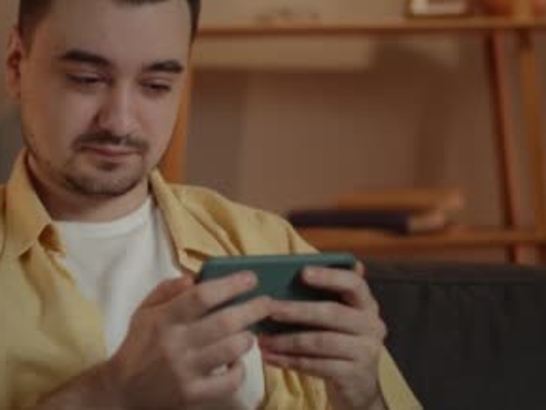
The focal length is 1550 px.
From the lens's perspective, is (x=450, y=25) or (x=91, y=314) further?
(x=450, y=25)

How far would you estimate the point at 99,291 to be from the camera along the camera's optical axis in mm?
1354

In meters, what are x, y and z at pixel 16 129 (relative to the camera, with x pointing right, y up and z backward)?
(-0.56, 0.17, -3.40)

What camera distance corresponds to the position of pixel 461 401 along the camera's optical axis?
1.49 m

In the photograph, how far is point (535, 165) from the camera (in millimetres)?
3165

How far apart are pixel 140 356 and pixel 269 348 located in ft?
0.35

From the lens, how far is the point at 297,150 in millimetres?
3470

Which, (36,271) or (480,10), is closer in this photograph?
(36,271)

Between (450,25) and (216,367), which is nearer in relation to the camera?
(216,367)

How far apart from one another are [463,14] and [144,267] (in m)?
1.87

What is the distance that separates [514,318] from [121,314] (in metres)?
0.43

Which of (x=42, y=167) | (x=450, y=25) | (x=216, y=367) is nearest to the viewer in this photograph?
(x=216, y=367)

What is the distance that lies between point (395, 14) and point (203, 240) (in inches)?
82.3

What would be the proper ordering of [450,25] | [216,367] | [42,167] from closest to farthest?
[216,367] < [42,167] < [450,25]

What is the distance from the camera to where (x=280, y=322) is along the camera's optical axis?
120cm

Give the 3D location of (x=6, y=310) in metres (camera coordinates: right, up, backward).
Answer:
(-0.22, -0.09, -1.30)

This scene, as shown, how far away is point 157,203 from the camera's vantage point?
1454mm

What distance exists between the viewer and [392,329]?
1526mm

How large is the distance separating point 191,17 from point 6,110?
2051mm

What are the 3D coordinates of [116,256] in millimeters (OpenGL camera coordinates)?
(-140, -46, -1389)

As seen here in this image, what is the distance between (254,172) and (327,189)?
0.56ft

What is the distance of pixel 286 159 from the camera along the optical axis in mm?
3472

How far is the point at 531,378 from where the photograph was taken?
152 cm
